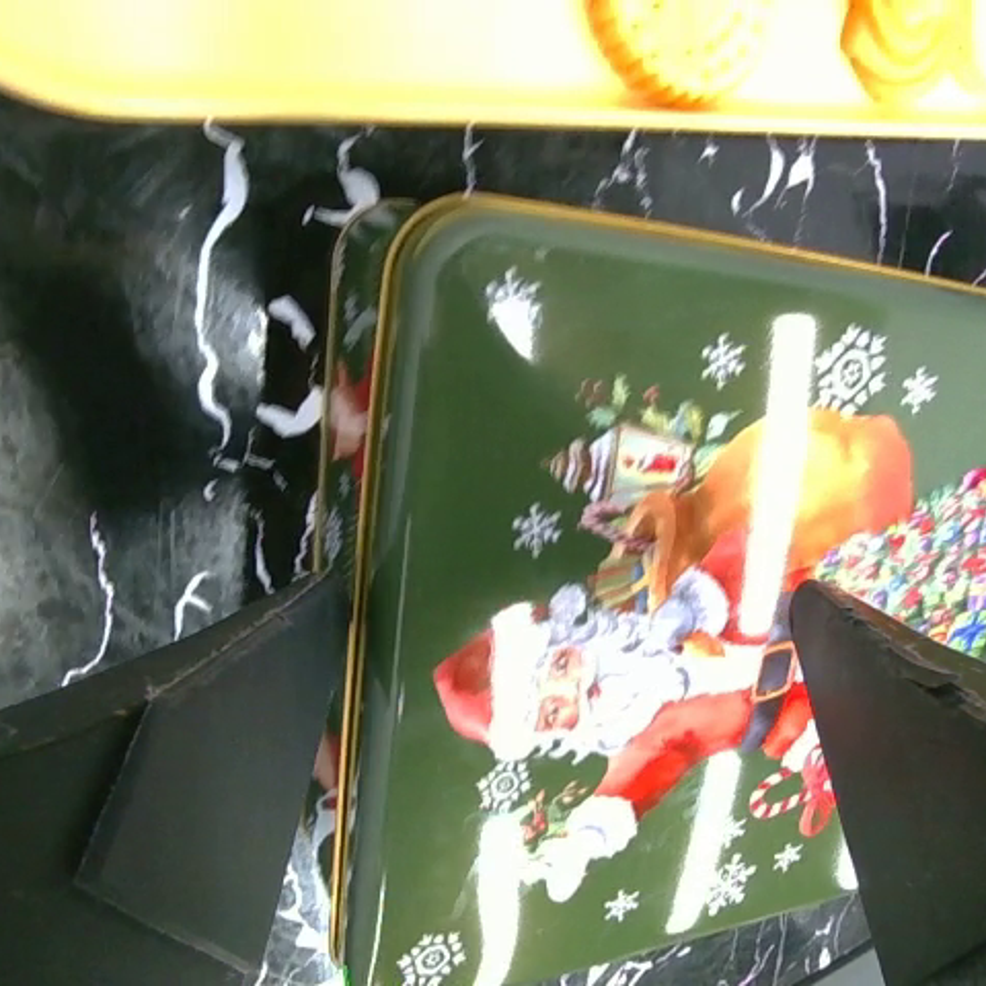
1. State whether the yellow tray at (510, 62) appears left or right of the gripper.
left
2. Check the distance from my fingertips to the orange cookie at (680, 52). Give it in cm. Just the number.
12.7
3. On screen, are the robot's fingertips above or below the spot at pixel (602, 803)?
above
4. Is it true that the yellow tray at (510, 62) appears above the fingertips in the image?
yes
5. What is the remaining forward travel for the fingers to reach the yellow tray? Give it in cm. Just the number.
10.2
